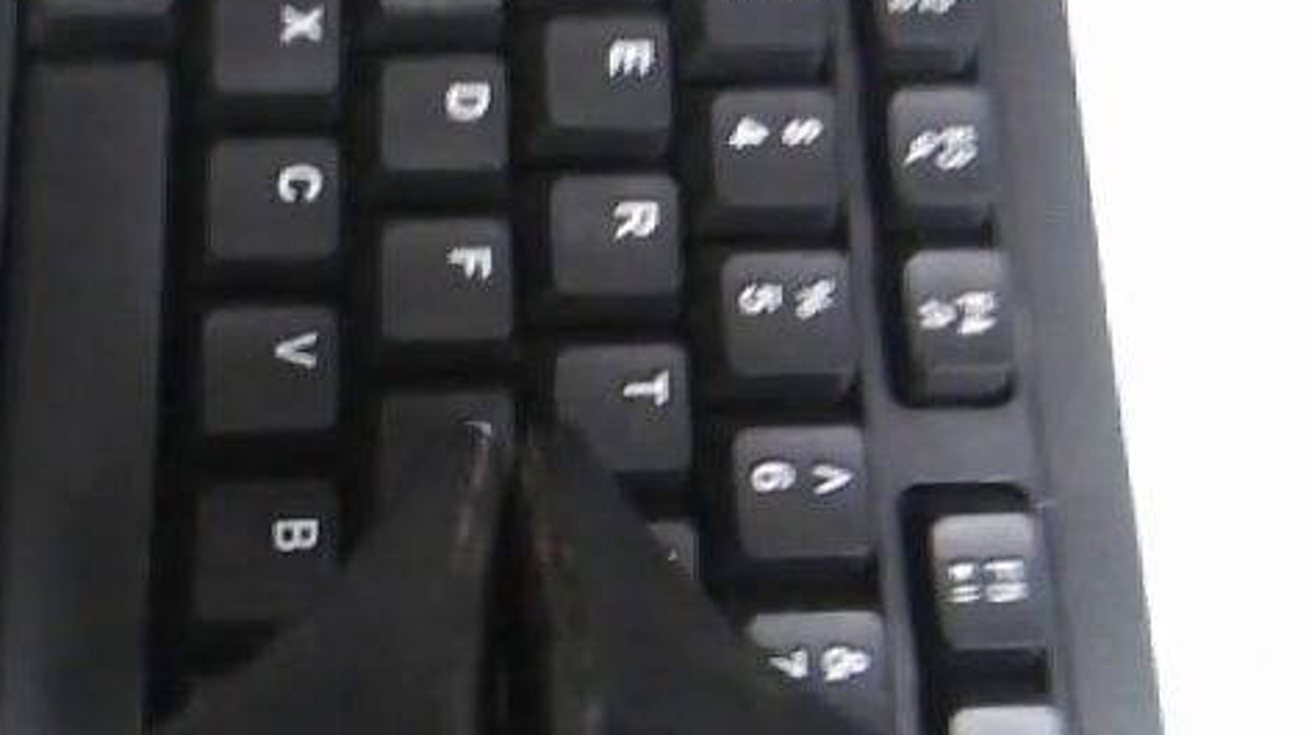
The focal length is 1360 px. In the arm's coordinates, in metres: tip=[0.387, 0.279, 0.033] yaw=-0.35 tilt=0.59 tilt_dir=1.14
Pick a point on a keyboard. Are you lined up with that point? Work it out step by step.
Keyboard: pixel (425, 18)
Where the gripper would land: (486, 585)
Error right in the image ~ -0.008 m
Error up in the image ~ 0.063 m
Image right, in the arm's axes = (cos(yaw), sin(yaw)) = (cos(-0.35), sin(-0.35)) = (0.939, -0.343)
Image up, in the arm's axes = (-sin(yaw), cos(yaw)) = (0.343, 0.939)
Move = error right * image right + error up * image up = -0.008 * (0.939, -0.343) + 0.063 * (0.343, 0.939) = (0.014, 0.062) m
Goal = tip + move = (0.387, 0.279) + (0.014, 0.062) = (0.401, 0.341) m
Length of the move = sqrt(0.014**2 + 0.062**2) = 0.064 m
Lined up (within 0.02 m)? 0.064 >= 0.02, so no
